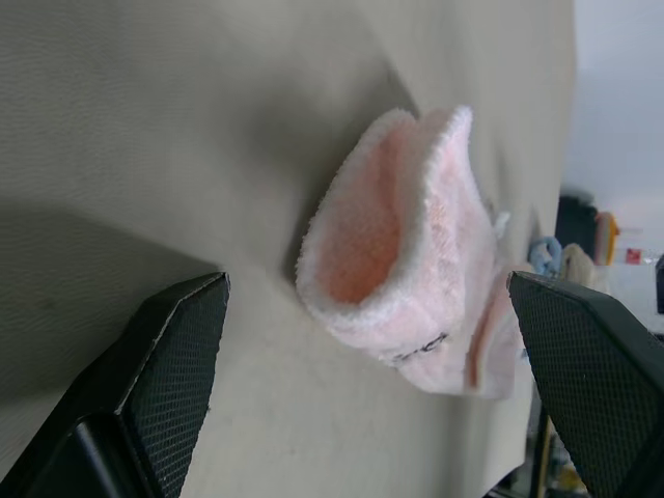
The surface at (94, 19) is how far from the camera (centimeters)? Approx. 6.8 cm
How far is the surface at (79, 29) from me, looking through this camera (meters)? Approx. 0.066 m
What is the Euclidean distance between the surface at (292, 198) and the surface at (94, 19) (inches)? Approx. 2.3 in
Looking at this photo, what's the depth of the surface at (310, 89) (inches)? Approx. 4.5 in
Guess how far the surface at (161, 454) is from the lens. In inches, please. Approx. 2.5 in
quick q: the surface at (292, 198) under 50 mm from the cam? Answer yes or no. No
